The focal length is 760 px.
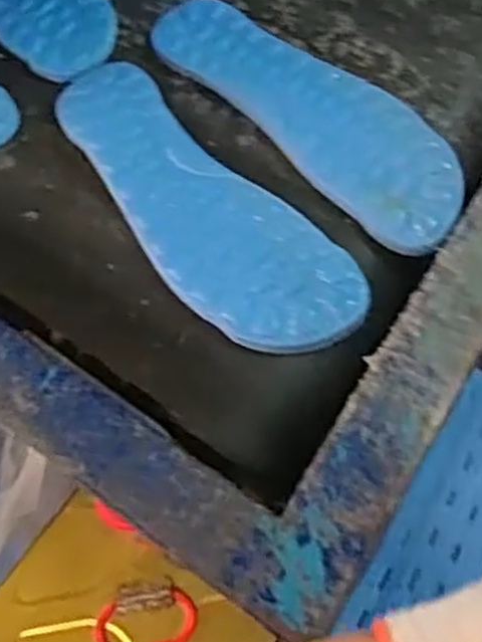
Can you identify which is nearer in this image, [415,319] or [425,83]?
[415,319]

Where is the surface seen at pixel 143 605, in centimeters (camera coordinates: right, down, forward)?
(-8.8, 25.2, 75.6)

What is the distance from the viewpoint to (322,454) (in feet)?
1.30

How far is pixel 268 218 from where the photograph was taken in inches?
17.54

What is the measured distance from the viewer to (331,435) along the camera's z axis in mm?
397

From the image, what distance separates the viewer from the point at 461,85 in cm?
48.4

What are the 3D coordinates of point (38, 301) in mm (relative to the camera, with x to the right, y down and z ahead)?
(-117, -13, 449)

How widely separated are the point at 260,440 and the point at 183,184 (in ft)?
0.52

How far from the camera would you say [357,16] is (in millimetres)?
512

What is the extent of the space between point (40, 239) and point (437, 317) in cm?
23.9

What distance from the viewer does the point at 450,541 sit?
1.371 feet

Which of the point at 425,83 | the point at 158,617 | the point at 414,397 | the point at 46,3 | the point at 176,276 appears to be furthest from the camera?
the point at 158,617

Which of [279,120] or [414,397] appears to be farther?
[279,120]

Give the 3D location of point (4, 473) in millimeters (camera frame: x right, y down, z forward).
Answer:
(-253, 158, 871)

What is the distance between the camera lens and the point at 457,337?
40.7 centimetres

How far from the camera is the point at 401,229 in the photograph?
439 millimetres

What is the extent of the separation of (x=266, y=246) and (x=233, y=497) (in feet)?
0.45

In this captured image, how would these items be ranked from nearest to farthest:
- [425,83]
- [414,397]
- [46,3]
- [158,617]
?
[414,397] < [425,83] < [46,3] < [158,617]

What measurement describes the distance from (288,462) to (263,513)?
39 mm

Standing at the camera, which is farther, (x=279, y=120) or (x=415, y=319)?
(x=279, y=120)

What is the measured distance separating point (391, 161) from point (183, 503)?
0.23 m

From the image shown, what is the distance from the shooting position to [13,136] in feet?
1.65

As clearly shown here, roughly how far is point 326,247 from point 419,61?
15.9 centimetres
